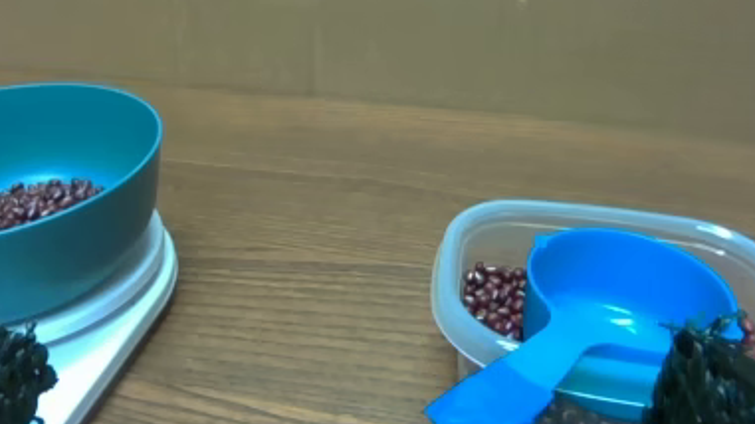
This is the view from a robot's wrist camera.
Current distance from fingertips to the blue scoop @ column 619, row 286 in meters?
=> Distance from the claw tips to the blue scoop @ column 619, row 286 is estimated at 0.263 m.
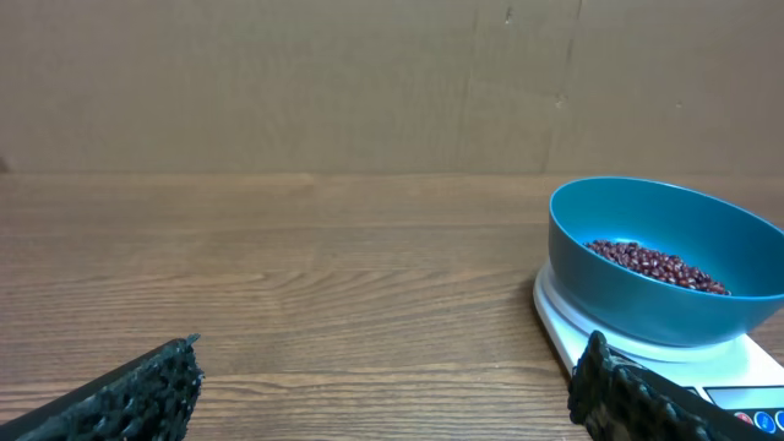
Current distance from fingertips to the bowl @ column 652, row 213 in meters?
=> Distance from the claw tips to the bowl is estimated at 0.360 m.
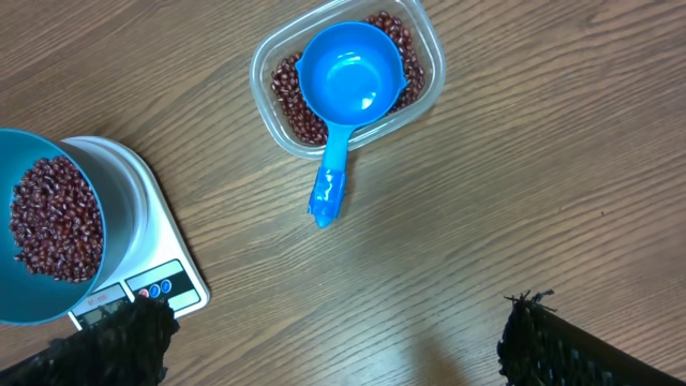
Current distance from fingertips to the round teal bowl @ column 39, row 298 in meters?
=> Distance from the claw tips to the round teal bowl is estimated at 0.371 m.
